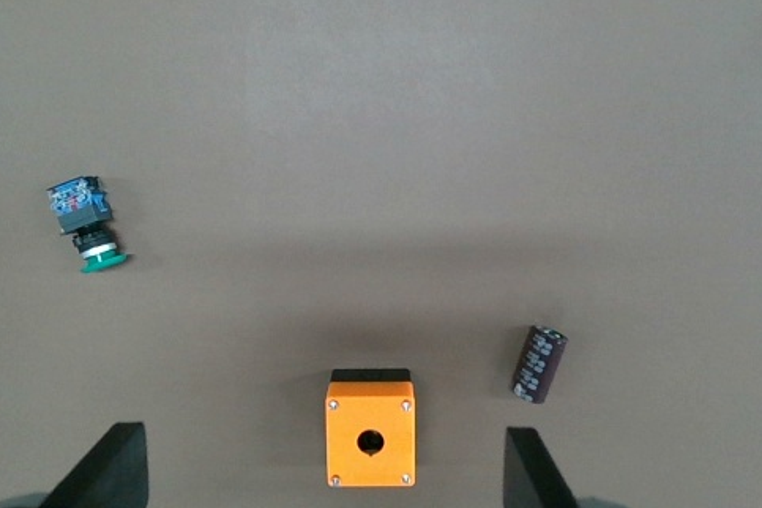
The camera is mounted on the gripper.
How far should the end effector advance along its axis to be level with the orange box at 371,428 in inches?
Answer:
12.5
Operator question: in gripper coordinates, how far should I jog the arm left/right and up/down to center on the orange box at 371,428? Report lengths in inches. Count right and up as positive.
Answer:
[+0.5, -5.8]
